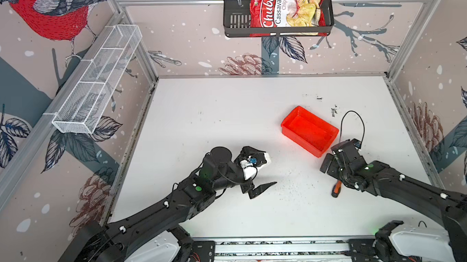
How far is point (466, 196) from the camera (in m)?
0.461
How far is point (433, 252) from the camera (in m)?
0.524
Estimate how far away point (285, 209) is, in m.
0.842
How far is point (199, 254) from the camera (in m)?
0.738
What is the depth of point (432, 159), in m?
0.994
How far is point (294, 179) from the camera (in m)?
0.901
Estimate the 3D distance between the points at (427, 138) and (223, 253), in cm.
89.3
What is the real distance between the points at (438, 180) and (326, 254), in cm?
53.3
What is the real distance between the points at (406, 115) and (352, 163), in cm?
61.6
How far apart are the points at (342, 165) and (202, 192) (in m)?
0.394
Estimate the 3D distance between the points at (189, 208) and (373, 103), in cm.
90.4
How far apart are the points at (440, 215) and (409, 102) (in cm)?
78.0
